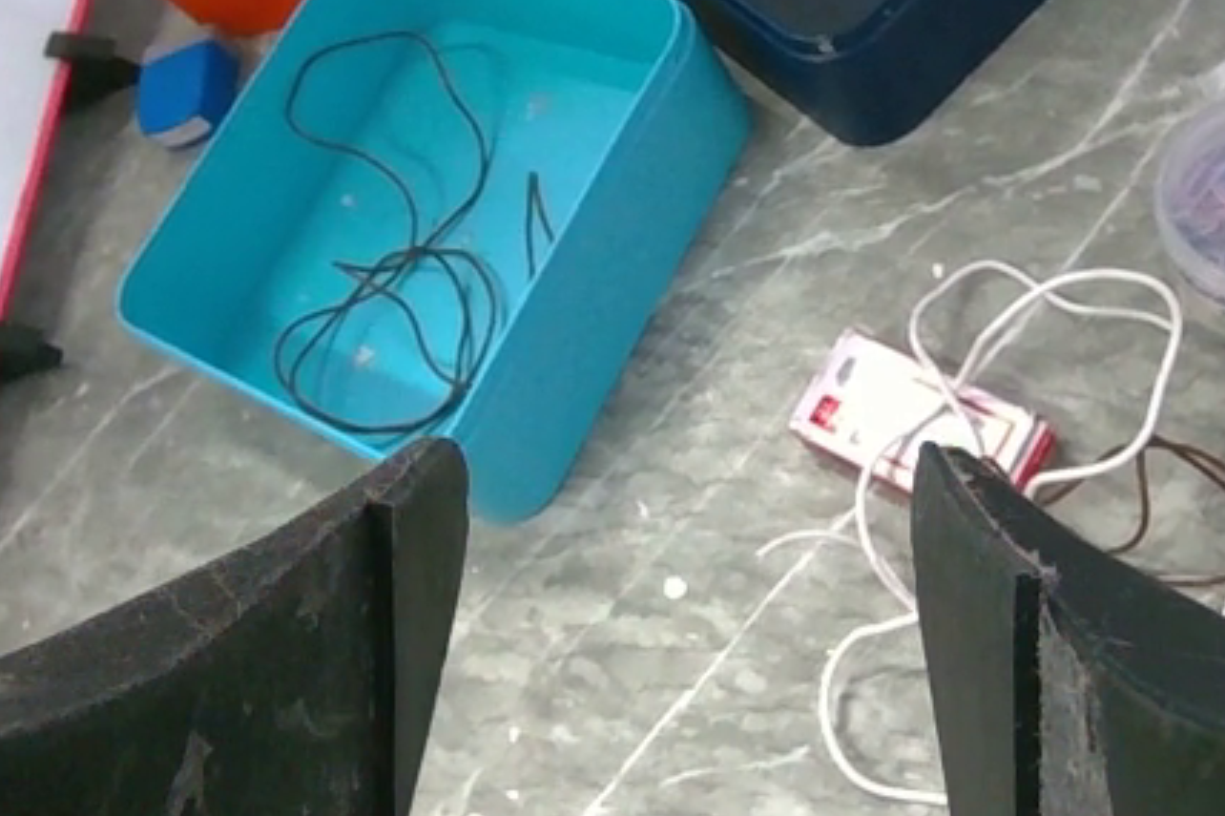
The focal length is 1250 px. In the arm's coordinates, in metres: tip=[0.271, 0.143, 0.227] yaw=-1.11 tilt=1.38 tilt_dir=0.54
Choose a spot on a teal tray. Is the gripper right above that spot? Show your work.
Teal tray: pixel (631, 307)
Going straight down, the gripper lands at: (1022, 750)
Offset right in the picture ≈ -0.116 m
Offset up in the picture ≈ 0.149 m
Picture right, in the arm's axes = (cos(yaw), sin(yaw)) = (cos(-1.11), sin(-1.11)) = (0.445, -0.896)
Picture up, in the arm's axes = (-sin(yaw), cos(yaw)) = (0.896, 0.445)
Move = offset right × picture right + offset up × picture up = -0.116 × (0.445, -0.896) + 0.149 × (0.896, 0.445) = (0.082, 0.170) m
Target = tip + move = (0.271, 0.143) + (0.082, 0.170) = (0.353, 0.313) m
Distance to move = √(0.082² + 0.170²) = 0.189 m
Lined up (within 0.02 m)? 0.189 ≥ 0.02, so no
